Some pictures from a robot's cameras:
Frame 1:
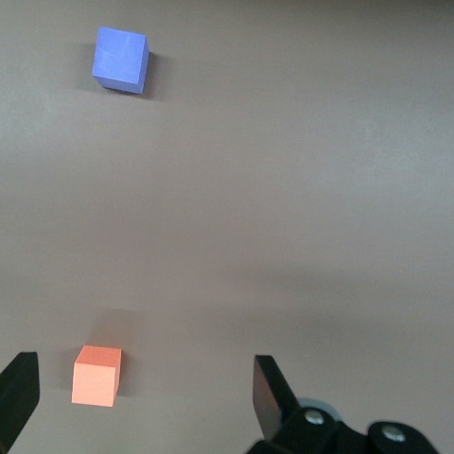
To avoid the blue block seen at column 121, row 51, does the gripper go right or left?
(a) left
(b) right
b

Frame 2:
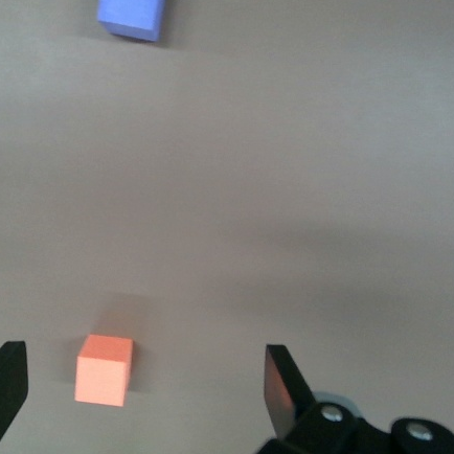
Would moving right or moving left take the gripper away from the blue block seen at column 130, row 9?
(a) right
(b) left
a

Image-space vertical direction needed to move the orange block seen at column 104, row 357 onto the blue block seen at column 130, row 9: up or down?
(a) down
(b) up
b

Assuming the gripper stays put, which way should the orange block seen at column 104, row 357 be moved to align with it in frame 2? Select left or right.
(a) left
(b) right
b

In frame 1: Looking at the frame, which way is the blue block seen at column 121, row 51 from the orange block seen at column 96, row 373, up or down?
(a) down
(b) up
b

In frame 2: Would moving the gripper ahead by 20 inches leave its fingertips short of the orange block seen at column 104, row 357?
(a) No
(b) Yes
a

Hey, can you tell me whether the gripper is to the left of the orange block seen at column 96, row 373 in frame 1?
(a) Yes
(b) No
b

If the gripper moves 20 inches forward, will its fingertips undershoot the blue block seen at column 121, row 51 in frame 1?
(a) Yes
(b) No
b

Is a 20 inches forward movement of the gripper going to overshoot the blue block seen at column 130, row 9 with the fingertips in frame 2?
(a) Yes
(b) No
a

